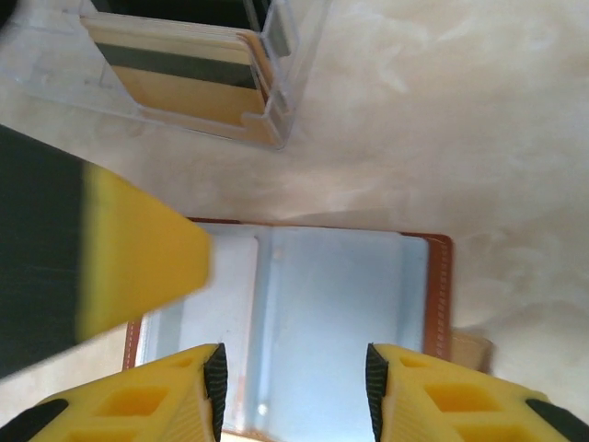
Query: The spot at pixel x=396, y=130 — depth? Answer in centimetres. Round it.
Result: 17 centimetres or so.
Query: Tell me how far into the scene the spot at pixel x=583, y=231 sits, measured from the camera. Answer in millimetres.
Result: About 146 millimetres from the camera.
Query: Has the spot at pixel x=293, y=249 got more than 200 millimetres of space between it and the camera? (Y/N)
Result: N.
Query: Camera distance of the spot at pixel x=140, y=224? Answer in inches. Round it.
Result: Close to 3 inches.
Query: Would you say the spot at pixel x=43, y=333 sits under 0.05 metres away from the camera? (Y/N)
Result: N.
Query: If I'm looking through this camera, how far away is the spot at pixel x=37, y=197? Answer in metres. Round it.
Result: 0.07 metres.
